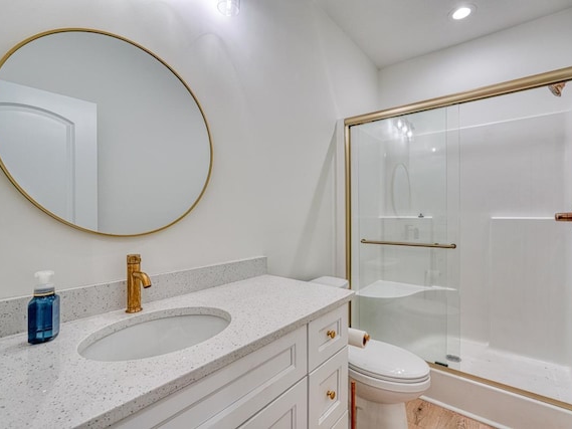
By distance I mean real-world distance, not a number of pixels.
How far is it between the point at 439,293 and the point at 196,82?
6.54 ft

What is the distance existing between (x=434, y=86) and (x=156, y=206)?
8.29 feet

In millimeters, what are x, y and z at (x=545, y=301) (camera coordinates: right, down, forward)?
(1859, 625, 2001)

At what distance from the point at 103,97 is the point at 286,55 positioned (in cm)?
110

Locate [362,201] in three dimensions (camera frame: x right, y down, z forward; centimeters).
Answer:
(59, -10, 221)

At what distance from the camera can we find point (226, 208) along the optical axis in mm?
1341

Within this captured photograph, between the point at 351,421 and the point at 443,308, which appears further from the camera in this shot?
the point at 443,308

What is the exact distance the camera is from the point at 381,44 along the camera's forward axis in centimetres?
239

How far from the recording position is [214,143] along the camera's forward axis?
4.28 feet

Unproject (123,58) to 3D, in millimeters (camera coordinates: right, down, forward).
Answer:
(-558, -536, 1011)

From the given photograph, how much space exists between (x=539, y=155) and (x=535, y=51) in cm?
77

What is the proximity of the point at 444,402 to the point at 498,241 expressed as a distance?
49.0 inches

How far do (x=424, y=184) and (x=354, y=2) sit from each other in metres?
1.33

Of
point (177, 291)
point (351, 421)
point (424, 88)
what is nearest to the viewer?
point (177, 291)

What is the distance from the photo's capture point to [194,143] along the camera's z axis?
1.22m

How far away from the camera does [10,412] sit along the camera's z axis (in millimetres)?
467

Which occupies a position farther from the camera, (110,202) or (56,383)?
(110,202)

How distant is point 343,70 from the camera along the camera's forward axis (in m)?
2.24

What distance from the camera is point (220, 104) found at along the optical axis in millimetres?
1327

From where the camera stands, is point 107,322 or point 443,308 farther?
point 443,308

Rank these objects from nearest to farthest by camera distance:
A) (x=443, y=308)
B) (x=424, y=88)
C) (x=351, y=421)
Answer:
(x=351, y=421) < (x=443, y=308) < (x=424, y=88)

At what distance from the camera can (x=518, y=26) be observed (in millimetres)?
2117

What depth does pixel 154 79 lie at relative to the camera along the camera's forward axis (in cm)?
110
